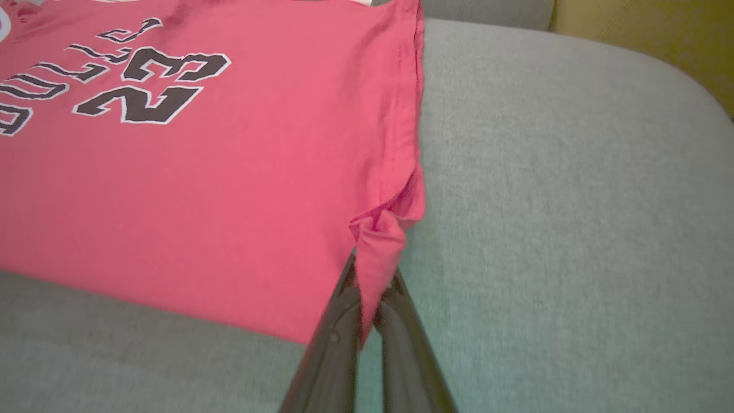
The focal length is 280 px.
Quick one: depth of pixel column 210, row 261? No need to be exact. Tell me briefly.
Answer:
About 0.15 m from the camera.
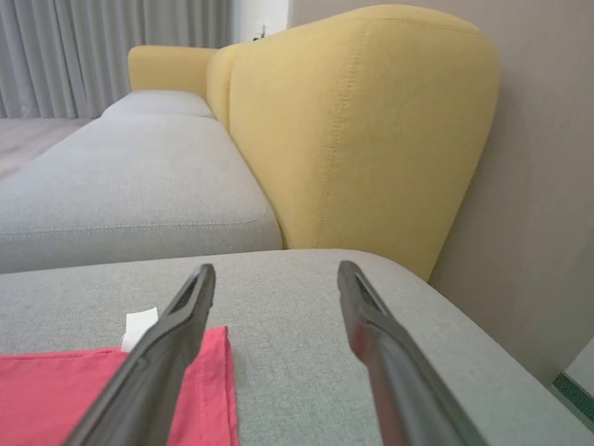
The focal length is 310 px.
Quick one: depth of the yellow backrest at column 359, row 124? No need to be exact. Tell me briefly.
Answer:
About 0.46 m from the camera.
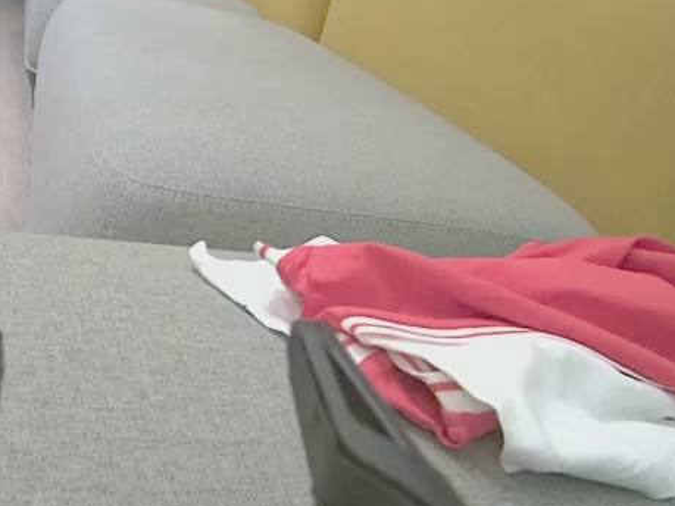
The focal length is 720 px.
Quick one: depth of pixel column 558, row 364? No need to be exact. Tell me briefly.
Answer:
About 0.32 m from the camera.
